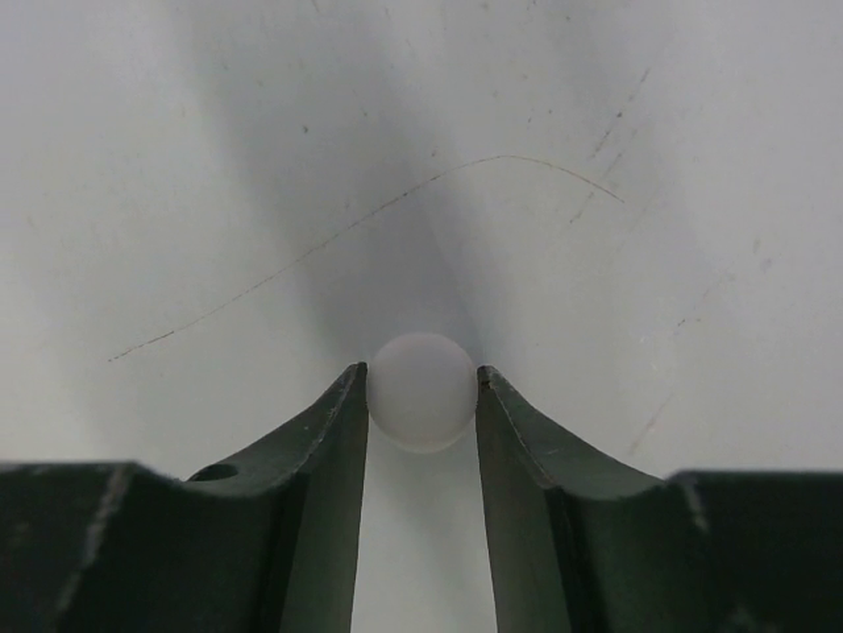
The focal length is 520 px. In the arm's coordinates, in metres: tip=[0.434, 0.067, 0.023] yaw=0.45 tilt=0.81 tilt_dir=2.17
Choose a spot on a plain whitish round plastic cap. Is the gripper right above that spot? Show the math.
Plain whitish round plastic cap: pixel (423, 376)
Spot straight below the gripper: (423, 377)
Error right in the image ≈ 0.002 m
Error up in the image ≈ 0.001 m
Image right, in the arm's axes = (cos(yaw), sin(yaw)) = (cos(0.45), sin(0.45)) = (0.900, 0.435)
Image up, in the arm's axes = (-sin(yaw), cos(yaw)) = (-0.435, 0.900)
Move = error right · image right + error up · image up = 0.002 · (0.900, 0.435) + 0.001 · (-0.435, 0.900) = (0.001, 0.002) m
Target = tip + move = (0.434, 0.067) + (0.001, 0.002) = (0.435, 0.069) m
Length of the move = √(0.001² + 0.002²) = 0.002 m
Lined up (within 0.02 m)? 0.002 < 0.02, so yes
